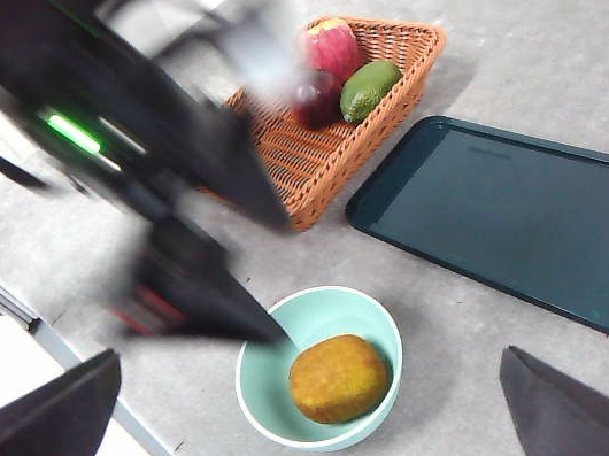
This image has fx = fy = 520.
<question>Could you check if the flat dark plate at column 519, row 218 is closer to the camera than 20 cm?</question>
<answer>no</answer>
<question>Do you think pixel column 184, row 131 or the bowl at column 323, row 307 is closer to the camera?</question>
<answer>pixel column 184, row 131</answer>
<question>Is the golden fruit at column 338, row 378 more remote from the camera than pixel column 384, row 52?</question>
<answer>no</answer>
